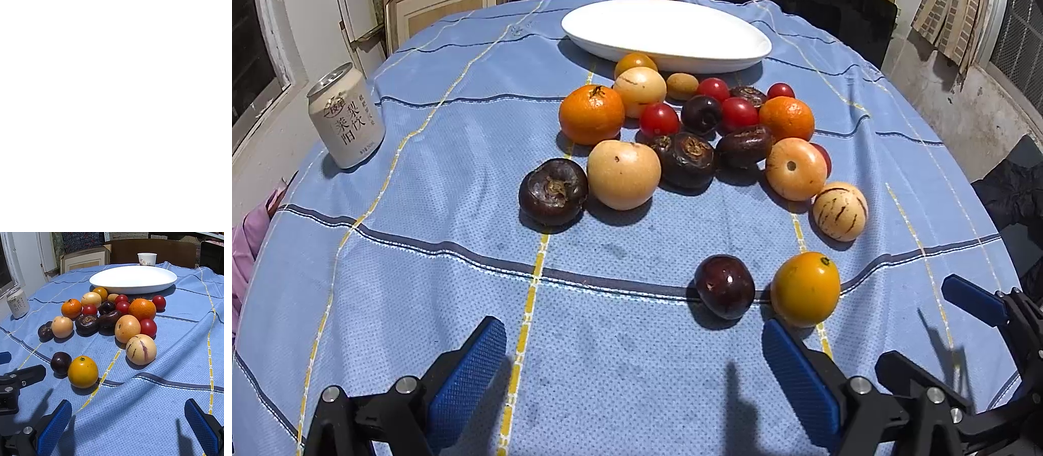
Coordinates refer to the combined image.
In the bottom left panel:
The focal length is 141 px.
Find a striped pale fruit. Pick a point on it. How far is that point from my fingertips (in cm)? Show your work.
Where the fingertips would meet: at (130, 399), depth ≈ 12.9 cm
Striped pale fruit: at (141, 349), depth ≈ 16.5 cm
Ahead = object depth − fingertip depth = 16.5 − 12.9 = 3.6 cm
Right of the fingertips ≈ 1.3 cm
Down from the fingertips ≈ -5.0 cm
Distance = √(ahead² + right² + down²) = √(3.6² + 1.3² + (-5.0)²) = 6.3 cm
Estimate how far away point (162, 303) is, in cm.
25.3
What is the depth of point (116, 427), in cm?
13.2
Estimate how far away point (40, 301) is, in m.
0.375
